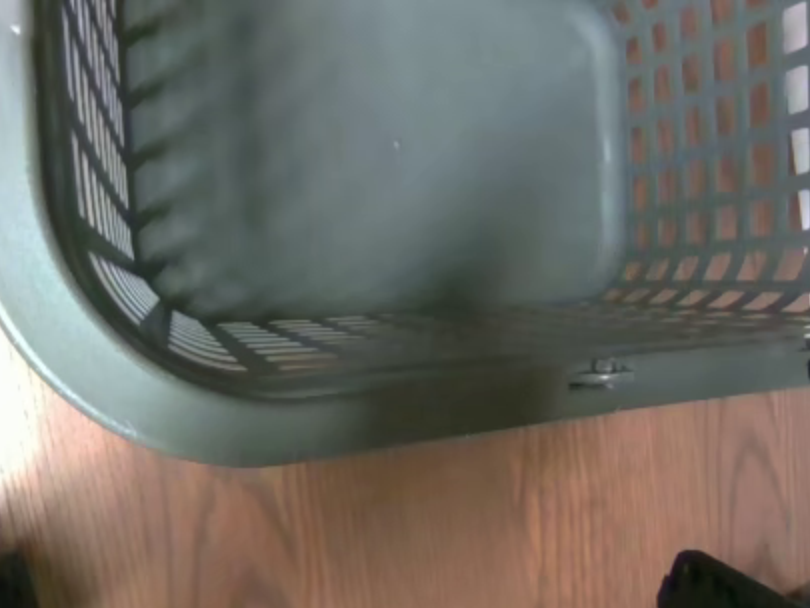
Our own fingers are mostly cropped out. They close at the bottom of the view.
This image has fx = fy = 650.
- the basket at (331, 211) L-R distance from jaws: left 7 millimetres
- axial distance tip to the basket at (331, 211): 356 millimetres
